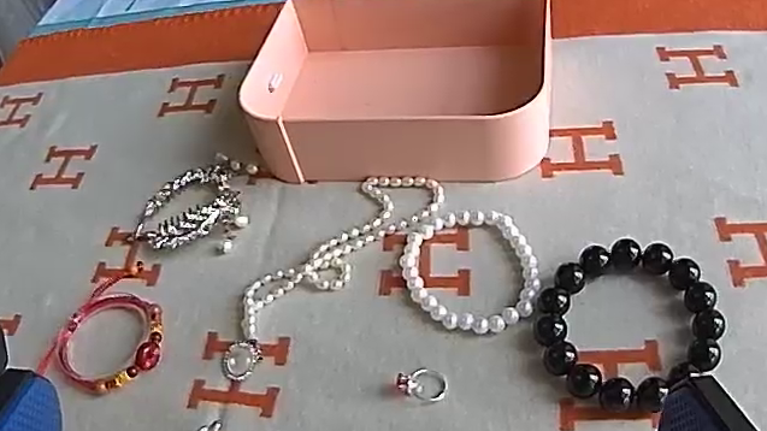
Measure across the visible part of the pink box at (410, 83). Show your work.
Actual size ≈ 18.7 cm
Edge pixels: (243, 85), (549, 83)
Size in the image = √((549 − 243)² + (85 − 83)²) = 306 px
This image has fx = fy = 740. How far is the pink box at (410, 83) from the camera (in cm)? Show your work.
Distance = focal length × actual size ÷ size in the image = 740 × 18.7 ÷ 306 = 45.2 cm
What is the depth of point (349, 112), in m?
0.471
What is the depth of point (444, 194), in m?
0.406
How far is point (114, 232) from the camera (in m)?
0.442
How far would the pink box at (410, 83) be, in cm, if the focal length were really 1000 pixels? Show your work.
Distance = focal length × actual size ÷ size in the image = 1000 × 18.7 ÷ 306 = 61.1 cm
